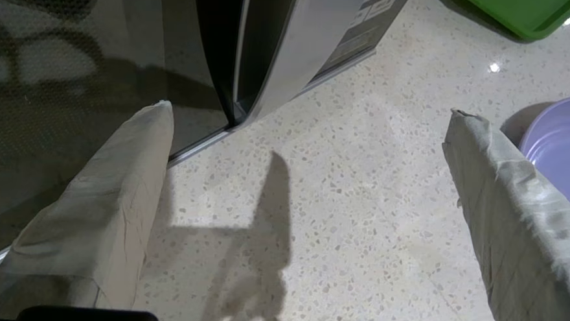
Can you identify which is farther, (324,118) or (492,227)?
(324,118)

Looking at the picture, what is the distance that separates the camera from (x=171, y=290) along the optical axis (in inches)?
9.39

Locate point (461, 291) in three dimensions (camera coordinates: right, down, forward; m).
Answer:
(0.114, 0.085, 0.278)

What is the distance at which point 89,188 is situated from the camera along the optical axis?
0.288ft

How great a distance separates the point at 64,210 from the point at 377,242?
0.227 metres

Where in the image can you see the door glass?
(17, 69)

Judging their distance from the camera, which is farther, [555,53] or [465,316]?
[555,53]

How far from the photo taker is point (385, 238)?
0.281 metres

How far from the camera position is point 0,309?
66mm

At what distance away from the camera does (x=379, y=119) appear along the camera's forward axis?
1.047ft

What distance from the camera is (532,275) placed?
0.084 meters

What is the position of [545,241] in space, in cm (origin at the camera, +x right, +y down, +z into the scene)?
(5.1, 1.6, 8.3)

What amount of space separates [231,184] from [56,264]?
200 mm

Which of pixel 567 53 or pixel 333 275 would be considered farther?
pixel 567 53

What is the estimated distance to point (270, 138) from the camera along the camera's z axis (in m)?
0.291

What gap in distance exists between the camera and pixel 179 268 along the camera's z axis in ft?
0.801

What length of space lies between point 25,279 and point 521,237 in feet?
0.312

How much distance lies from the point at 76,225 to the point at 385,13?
22.0 cm
